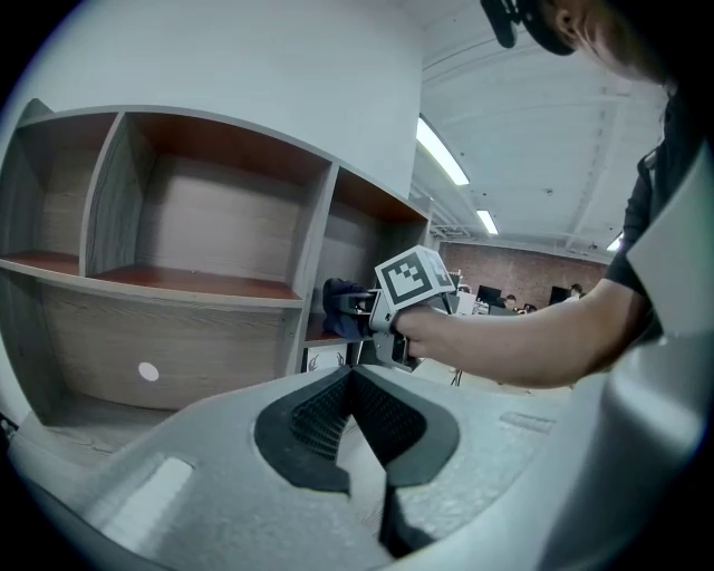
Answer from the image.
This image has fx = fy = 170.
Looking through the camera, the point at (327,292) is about 31.9 centimetres away.
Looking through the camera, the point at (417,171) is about 244.3 centimetres away.
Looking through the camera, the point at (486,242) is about 419.4 centimetres away.
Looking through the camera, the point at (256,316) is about 31.3 centimetres away.
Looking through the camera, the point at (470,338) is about 17.6 centimetres away.
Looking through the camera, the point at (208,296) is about 16.0 centimetres away.
